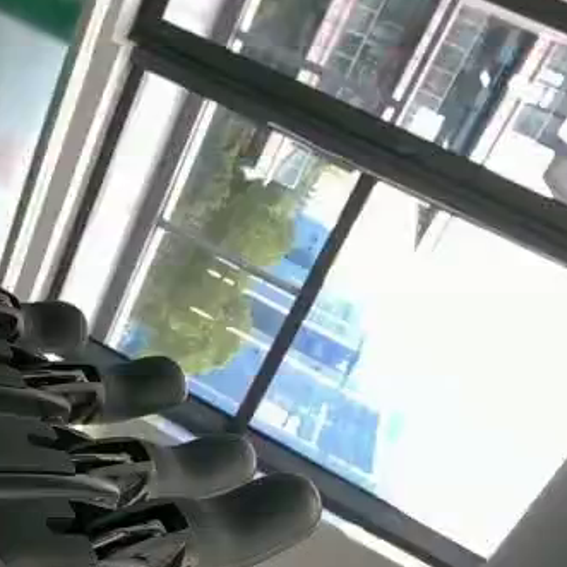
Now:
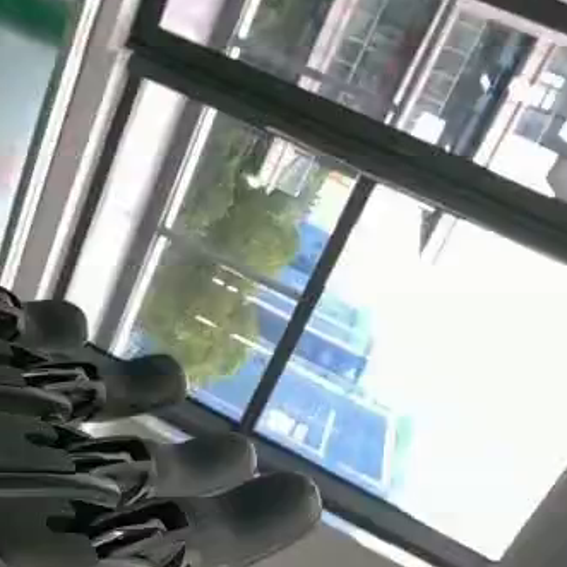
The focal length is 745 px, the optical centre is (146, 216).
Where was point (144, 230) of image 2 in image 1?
[143, 222]
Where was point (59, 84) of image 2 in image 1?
[67, 79]
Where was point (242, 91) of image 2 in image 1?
[242, 85]
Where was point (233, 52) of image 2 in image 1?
[235, 45]
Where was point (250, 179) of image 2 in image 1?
[248, 170]
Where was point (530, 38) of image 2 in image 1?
[530, 35]
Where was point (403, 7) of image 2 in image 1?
[404, 2]
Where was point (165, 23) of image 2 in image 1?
[168, 15]
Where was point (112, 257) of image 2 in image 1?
[110, 249]
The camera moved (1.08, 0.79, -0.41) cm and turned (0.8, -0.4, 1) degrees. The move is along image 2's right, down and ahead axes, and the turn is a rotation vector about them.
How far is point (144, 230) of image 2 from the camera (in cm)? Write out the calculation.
Match in image 1: (143, 222)
Lens distortion: small
With the camera's turn undone = (143, 222) rotated by (-0.8, 0.4, -1) degrees = (148, 232)
Parallax in x = 148 − 144 = 4 px, too small to triangulate
Depth ≈ 292.2 cm
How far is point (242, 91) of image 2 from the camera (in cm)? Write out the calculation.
Match in image 1: (242, 85)
Lens distortion: small
With the camera's turn undone = (242, 85) rotated by (-0.8, 0.4, -1) degrees = (245, 94)
Parallax in x = 245 − 242 = 3 px, too small to triangulate
Depth ≈ 269.4 cm
